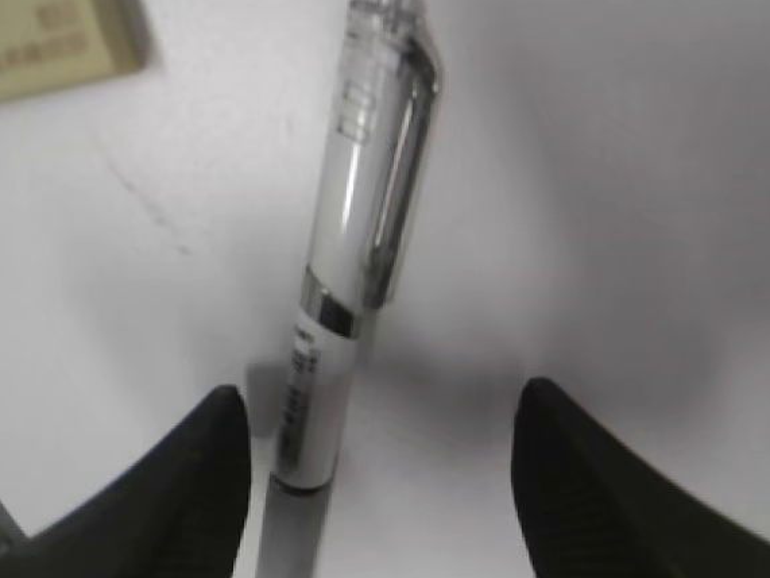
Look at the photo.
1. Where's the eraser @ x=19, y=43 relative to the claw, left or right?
Left, judging by the image.
